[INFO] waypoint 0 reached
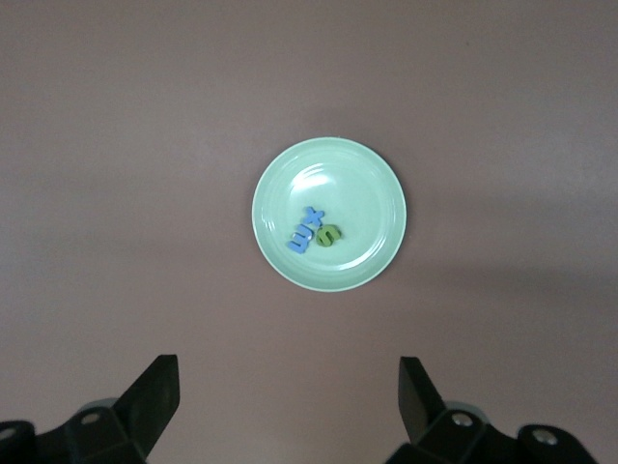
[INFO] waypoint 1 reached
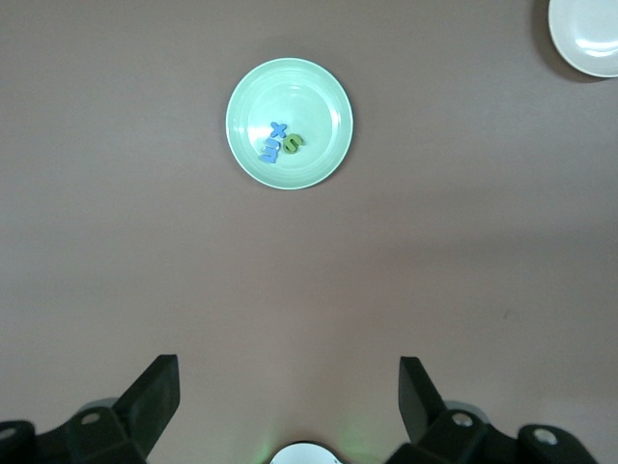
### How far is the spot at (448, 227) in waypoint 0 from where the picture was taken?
48.5 centimetres

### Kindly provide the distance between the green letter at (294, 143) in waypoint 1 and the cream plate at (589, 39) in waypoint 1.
47.2 centimetres

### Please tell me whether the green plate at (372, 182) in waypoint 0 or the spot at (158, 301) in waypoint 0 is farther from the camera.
the spot at (158, 301) in waypoint 0

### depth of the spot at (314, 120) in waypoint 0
49.0 centimetres

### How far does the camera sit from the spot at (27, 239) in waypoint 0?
58.5 centimetres

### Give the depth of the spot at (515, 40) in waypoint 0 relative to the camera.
44.0 centimetres

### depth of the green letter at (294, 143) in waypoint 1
60.5 centimetres

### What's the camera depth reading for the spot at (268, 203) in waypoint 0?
50.2 centimetres

